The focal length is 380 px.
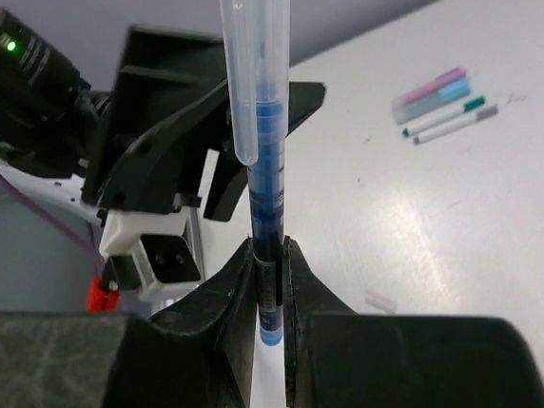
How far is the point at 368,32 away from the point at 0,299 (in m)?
0.876

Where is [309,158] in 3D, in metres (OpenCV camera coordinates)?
(0.062, -0.075, 0.613)

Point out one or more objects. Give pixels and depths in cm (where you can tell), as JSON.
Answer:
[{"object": "clear pale cap", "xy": [253, 66]}, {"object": "dark blue pen", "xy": [268, 189], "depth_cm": 10.0}]

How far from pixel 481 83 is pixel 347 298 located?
15.06 inches

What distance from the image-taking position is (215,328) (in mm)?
65

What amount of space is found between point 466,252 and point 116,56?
0.646 metres

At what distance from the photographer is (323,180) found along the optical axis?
586 mm

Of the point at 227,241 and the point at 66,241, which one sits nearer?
the point at 227,241

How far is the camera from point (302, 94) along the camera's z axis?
22.9 cm

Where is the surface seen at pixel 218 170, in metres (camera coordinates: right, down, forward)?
(-0.037, -0.023, 0.263)

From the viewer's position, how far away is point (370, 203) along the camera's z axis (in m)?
0.543

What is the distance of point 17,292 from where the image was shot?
2.423 feet

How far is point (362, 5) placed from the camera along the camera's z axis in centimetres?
67.4

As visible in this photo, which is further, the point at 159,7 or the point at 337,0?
the point at 337,0

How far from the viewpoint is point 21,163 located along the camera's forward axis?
0.298 m

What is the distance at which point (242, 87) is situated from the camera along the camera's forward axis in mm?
79

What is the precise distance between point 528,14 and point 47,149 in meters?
0.691

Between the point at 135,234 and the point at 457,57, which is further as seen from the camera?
the point at 457,57
